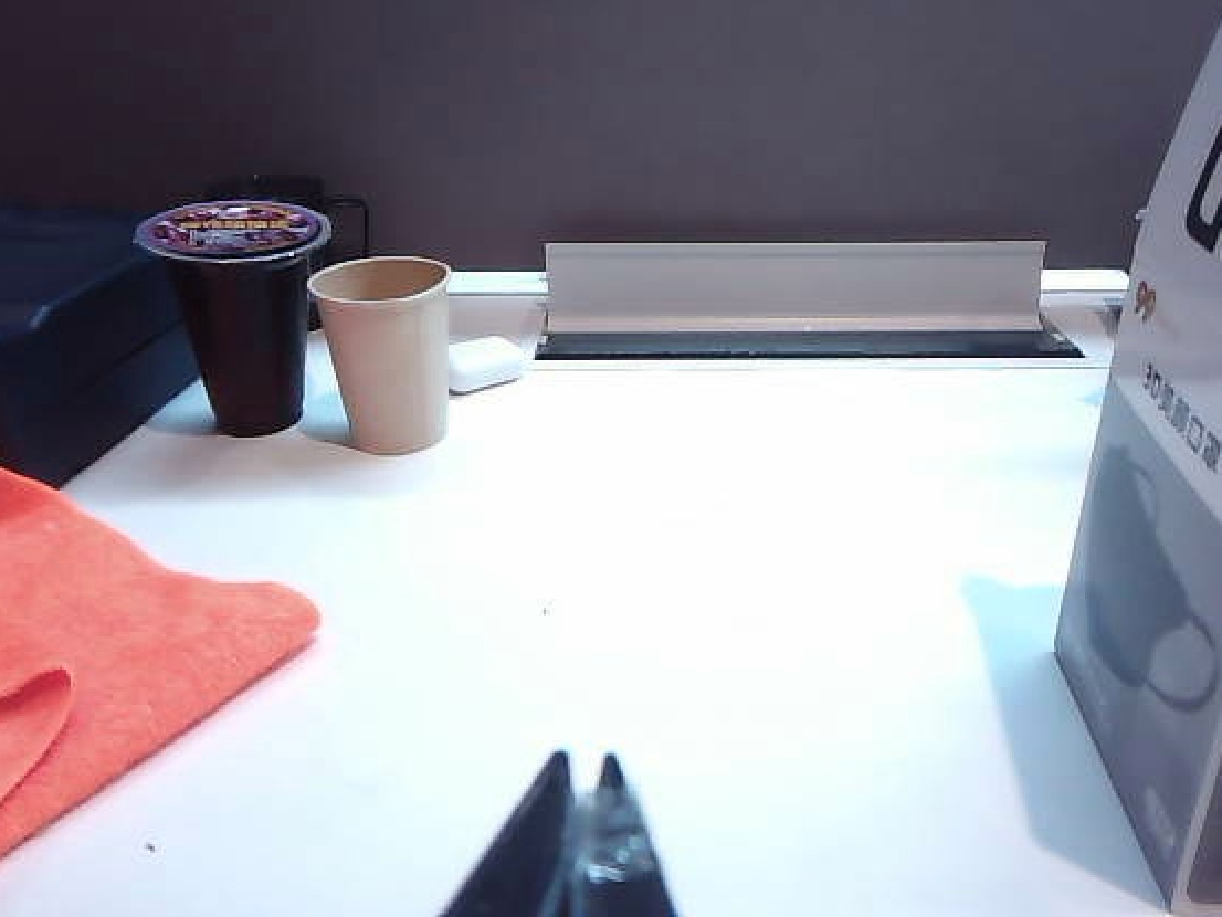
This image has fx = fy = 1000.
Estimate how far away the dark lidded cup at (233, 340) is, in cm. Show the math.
Real size ≈ 13.3 cm
Edge pixels: (233, 199), (233, 436)
Apparent size = 436 - 199 = 237 px
Depth = focal length · real size / apparent size = 1000 · 13.3 / 237 = 56.1 cm
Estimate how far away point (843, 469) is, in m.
0.54
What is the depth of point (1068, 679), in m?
0.39
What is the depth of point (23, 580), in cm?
43.1
